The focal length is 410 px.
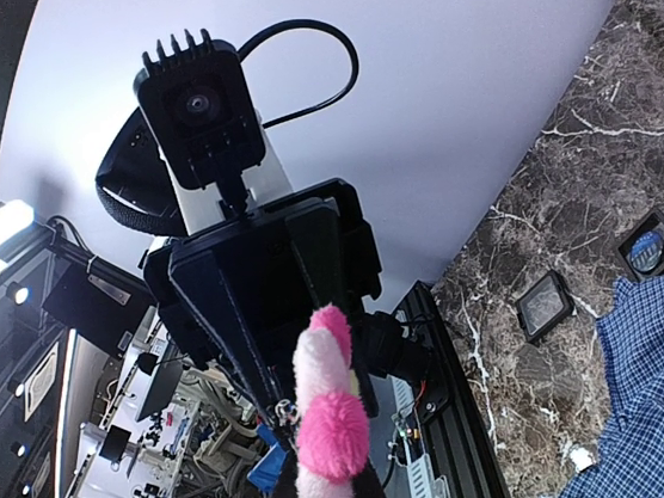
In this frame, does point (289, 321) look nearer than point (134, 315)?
Yes

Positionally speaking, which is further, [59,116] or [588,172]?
[59,116]

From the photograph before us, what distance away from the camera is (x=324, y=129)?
663mm

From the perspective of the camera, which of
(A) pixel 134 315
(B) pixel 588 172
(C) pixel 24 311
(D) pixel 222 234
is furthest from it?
(C) pixel 24 311

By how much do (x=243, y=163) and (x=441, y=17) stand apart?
0.586 meters

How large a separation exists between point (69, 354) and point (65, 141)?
15.291ft

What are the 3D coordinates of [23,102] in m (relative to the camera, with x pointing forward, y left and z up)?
(0.624, 0.619, 0.300)

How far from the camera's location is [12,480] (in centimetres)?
345.1

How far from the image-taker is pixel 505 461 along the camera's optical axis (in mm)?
384

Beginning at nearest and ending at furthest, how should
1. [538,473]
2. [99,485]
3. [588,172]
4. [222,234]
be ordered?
1. [222,234]
2. [538,473]
3. [588,172]
4. [99,485]

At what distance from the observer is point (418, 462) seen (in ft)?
1.701

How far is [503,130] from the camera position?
0.650 metres

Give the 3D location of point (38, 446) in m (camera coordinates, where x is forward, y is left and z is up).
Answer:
(4.055, 3.928, -2.619)

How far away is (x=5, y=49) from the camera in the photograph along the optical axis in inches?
84.62

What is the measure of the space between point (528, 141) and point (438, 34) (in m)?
0.245

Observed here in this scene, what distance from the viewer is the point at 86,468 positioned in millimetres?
2802

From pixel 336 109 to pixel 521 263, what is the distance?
14.84 inches

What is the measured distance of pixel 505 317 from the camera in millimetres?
513

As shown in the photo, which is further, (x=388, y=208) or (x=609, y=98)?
(x=388, y=208)

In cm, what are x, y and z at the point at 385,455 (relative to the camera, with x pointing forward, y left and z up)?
(59.9, -8.7, -33.3)

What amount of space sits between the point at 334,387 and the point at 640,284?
1.185ft

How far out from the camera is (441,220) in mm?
730

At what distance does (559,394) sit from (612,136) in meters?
0.341
